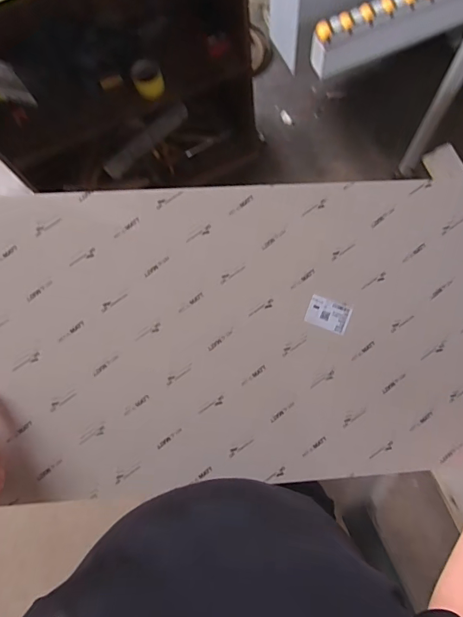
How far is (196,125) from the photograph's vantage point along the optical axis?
5.567ft

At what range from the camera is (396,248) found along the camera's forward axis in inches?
22.72

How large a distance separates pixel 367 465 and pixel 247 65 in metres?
1.29

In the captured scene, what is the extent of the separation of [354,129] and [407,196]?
1439 millimetres

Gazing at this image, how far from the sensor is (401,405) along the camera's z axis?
568 millimetres

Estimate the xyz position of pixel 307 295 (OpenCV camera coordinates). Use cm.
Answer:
(10.8, -1.6, 57.9)

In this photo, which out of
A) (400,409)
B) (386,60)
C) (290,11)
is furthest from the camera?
(386,60)

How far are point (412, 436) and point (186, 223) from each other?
43.7 centimetres

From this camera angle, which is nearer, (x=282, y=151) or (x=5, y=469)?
(x=5, y=469)

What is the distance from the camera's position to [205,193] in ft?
1.95

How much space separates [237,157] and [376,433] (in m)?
1.52

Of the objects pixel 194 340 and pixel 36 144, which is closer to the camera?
pixel 194 340

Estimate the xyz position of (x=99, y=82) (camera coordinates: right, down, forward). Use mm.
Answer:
(-391, -682, 1375)

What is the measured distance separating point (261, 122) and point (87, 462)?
5.374 ft

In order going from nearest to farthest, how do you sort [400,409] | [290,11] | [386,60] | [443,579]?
[443,579]
[400,409]
[290,11]
[386,60]

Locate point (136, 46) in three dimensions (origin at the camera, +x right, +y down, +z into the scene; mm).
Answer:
(-286, -811, 1405)

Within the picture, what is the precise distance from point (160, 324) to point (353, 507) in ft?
1.40

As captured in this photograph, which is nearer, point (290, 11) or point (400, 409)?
point (400, 409)

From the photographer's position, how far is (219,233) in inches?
23.14

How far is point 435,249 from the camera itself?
574 millimetres

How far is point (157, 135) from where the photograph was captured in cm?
165.5

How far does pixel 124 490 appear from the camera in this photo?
1.895ft

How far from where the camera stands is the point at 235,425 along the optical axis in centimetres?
57.5
